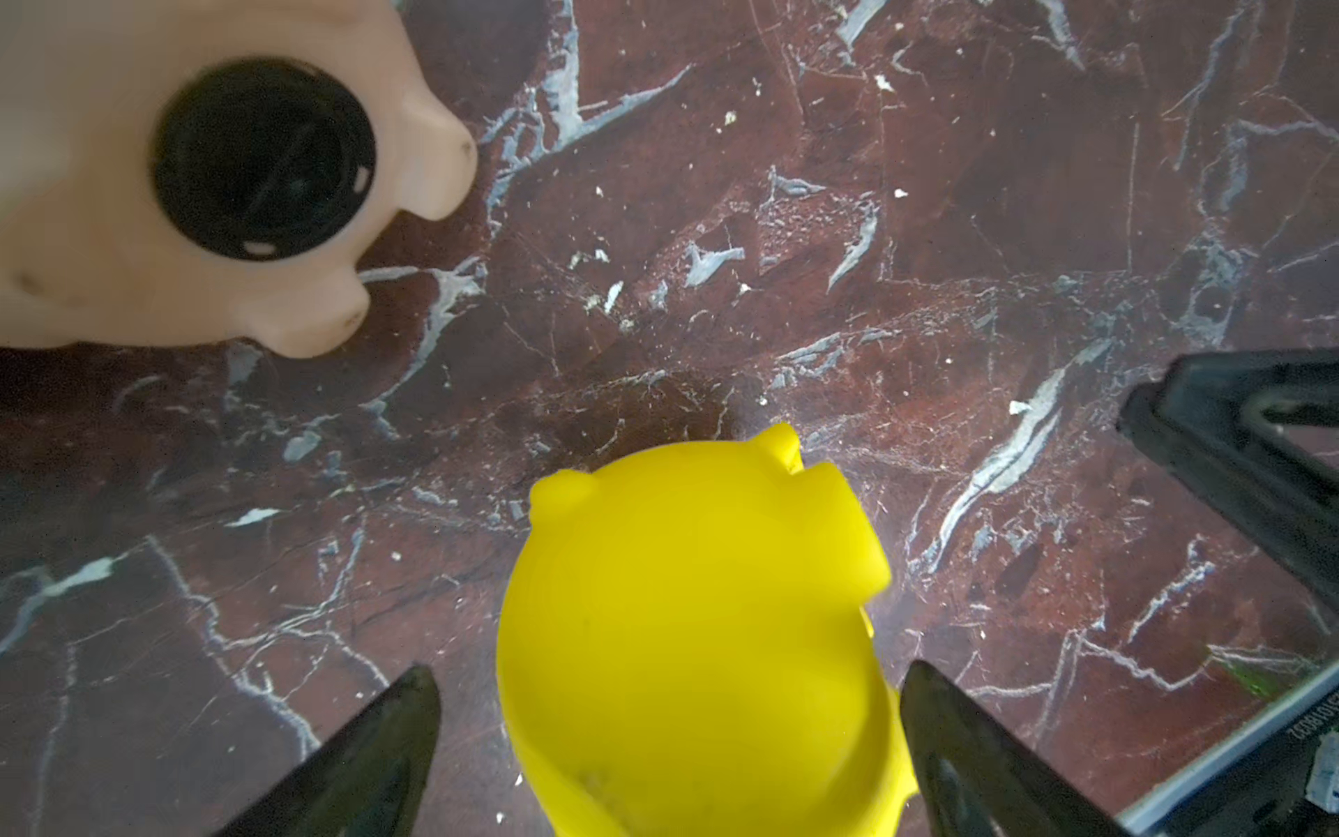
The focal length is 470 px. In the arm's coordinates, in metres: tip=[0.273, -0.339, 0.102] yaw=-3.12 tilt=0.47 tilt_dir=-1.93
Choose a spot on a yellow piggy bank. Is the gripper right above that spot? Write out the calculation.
Yellow piggy bank: pixel (688, 600)
Going straight down, the gripper lands at: (668, 682)
Offset right in the image ≈ 0.004 m
Offset up in the image ≈ 0.015 m
Image right, in the arm's axes = (cos(yaw), sin(yaw)) = (cos(-3.12), sin(-3.12)) = (-1.000, -0.022)
Image up, in the arm's axes = (-sin(yaw), cos(yaw)) = (0.022, -1.000)
Move = offset right × image right + offset up × image up = 0.004 × (-1.000, -0.022) + 0.015 × (0.022, -1.000) = (-0.004, -0.015) m
Goal = tip + move = (0.273, -0.339) + (-0.004, -0.015) = (0.269, -0.354) m
Length of the move = √((-0.004)² + (-0.015)²) = 0.016 m
Lined up (within 0.02 m)? 0.016 < 0.02, so yes
